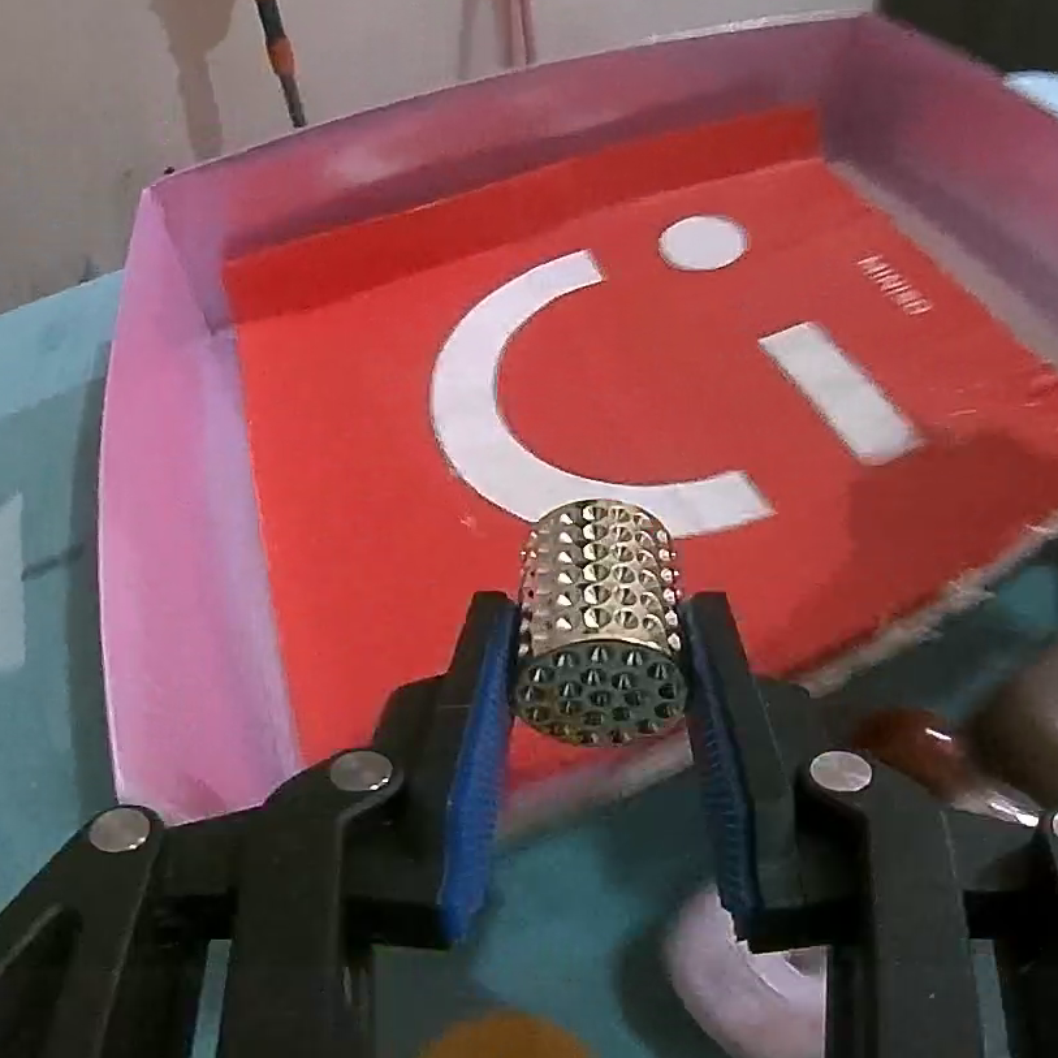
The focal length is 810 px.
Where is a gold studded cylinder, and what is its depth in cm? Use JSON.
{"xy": [601, 625], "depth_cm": 10.5}
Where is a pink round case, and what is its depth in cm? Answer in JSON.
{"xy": [743, 987], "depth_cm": 11.6}
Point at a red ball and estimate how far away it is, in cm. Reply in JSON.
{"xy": [915, 742], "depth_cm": 14.7}
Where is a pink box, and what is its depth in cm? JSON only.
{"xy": [173, 415], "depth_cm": 20.5}
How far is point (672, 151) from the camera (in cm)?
31.1
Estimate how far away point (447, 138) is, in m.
0.282
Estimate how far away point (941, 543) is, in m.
0.202
